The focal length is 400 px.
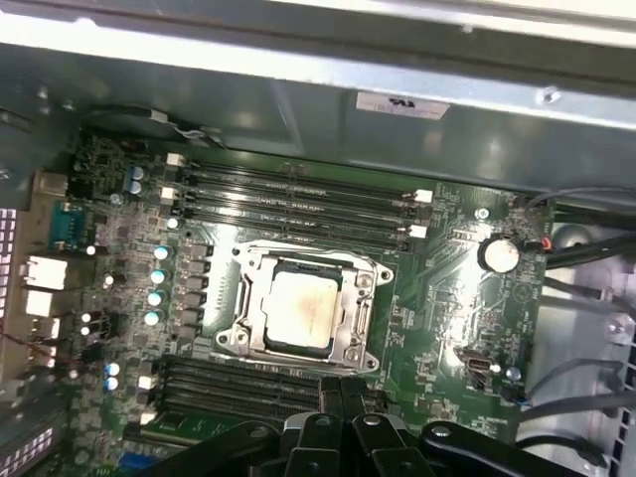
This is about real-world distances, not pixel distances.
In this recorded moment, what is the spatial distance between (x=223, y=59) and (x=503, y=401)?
0.820 ft

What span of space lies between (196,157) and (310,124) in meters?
0.10

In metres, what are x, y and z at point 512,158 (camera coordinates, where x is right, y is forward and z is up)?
(0.089, 0.178, 0.039)

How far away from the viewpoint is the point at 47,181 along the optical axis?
0.23m

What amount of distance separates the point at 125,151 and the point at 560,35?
243 millimetres

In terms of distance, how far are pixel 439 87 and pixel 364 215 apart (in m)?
0.15

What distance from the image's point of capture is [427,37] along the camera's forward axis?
0.308 feet

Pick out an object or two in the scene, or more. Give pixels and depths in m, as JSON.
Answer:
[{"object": "cpu", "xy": [300, 309], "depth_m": 0.241}, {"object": "round coin battery", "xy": [497, 253], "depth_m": 0.238}]

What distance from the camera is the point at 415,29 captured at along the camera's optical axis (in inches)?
3.70

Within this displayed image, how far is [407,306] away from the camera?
0.808ft

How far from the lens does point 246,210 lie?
0.815ft

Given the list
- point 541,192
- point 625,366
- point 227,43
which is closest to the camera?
point 227,43

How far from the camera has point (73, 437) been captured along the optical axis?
10.18 inches

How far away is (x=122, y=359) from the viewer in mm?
255

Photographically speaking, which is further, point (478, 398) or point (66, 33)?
point (478, 398)

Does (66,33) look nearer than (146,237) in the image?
Yes

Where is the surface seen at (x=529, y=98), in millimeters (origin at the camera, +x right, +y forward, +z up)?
(52, 94, 35)

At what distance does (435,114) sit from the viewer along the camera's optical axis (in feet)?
0.45
